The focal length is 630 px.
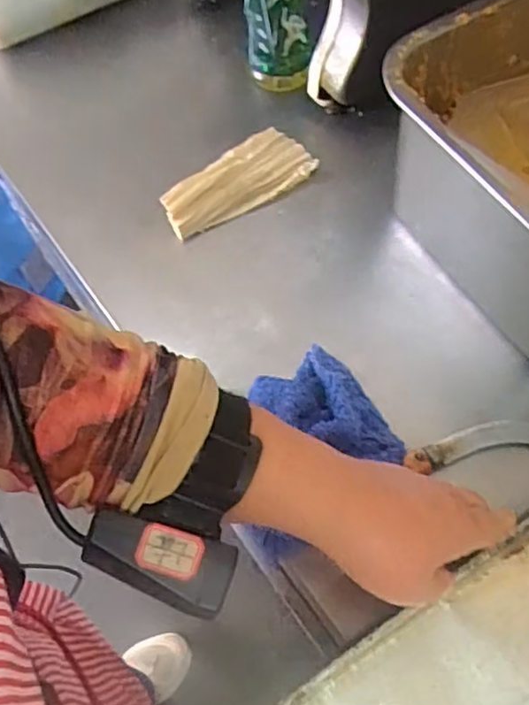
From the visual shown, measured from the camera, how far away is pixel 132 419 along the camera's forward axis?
0.29 meters

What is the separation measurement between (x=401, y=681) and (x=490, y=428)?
186 millimetres

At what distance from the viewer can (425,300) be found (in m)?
0.53

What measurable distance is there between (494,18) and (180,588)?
0.46 meters

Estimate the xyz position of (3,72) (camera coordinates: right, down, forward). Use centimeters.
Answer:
(-27.8, -29.9, 68.9)

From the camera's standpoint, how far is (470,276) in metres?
0.51

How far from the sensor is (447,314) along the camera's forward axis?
1.701 feet

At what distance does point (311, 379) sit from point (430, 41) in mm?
265

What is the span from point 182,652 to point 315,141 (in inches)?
35.14

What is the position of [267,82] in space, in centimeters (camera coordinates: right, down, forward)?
(0.4, -27.4, 63.6)

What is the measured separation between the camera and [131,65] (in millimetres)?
695

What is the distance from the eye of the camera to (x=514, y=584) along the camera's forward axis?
1.302ft

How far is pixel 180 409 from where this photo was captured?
11.49 inches

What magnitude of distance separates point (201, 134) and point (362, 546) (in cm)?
50.3

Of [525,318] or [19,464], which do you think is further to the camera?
[525,318]

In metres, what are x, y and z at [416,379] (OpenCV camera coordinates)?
(0.124, 0.022, 0.506)

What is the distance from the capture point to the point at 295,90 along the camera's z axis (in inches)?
25.11

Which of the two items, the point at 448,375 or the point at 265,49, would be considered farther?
the point at 265,49

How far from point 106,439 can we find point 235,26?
1.785ft

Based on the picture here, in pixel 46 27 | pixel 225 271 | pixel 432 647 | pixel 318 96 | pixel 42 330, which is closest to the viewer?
pixel 42 330

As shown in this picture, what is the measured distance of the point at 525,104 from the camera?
389 mm

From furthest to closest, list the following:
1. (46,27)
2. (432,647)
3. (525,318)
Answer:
(46,27)
(525,318)
(432,647)

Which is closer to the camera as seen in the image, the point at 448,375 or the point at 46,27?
the point at 448,375
